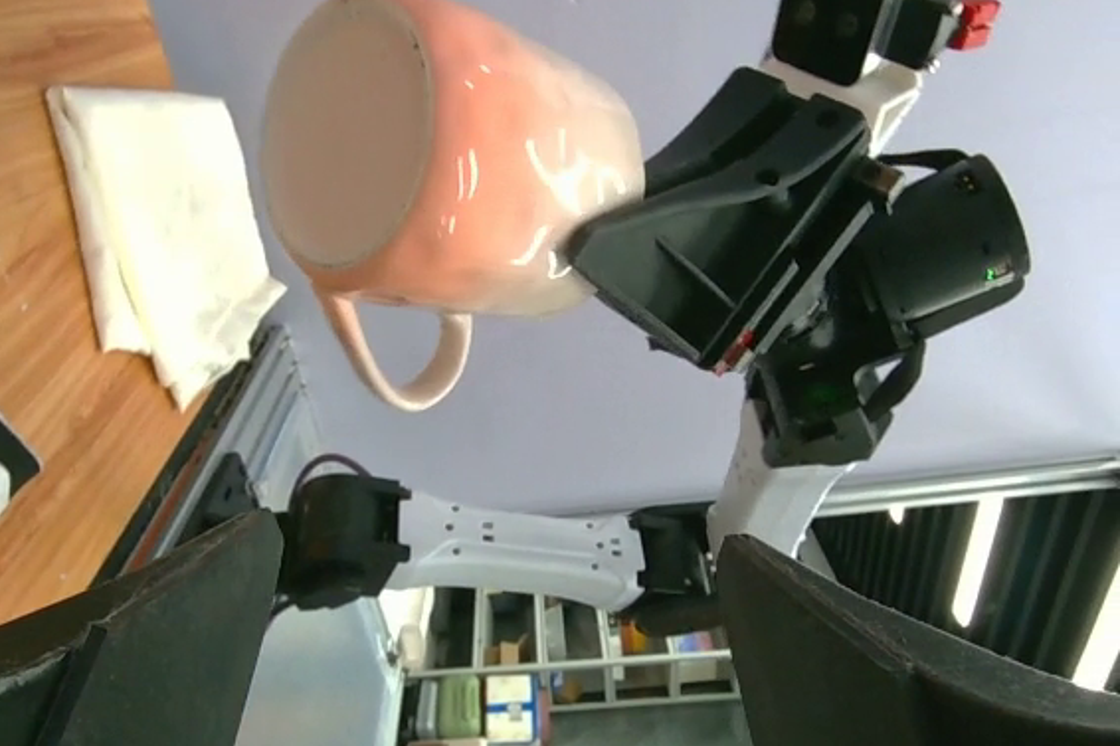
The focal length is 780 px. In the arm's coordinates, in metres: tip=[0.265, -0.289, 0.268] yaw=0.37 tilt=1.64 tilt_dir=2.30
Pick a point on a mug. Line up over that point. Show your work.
Mug: at (450, 147)
Spot straight below the gripper: left of the image
Offset right in the image ≈ -0.062 m (measured parallel to the ground, though from here the point appears right of the landing spot)
Offset up in the image ≈ 0.076 m
Image right, in the arm's axes = (cos(yaw), sin(yaw)) = (cos(0.37), sin(0.37)) = (0.932, 0.362)
Image up, in the arm's axes = (-sin(yaw), cos(yaw)) = (-0.362, 0.932)
Move = offset right · image right + offset up · image up = -0.062 · (0.932, 0.362) + 0.076 · (-0.362, 0.932) = (-0.085, 0.048) m
Goal = tip + move = (0.265, -0.289) + (-0.085, 0.048) = (0.180, -0.241) m
Distance to move = √((-0.085)² + 0.048²) = 0.098 m
Lined up before moving (within 0.02 m)? 0.098 ≥ 0.02, so no
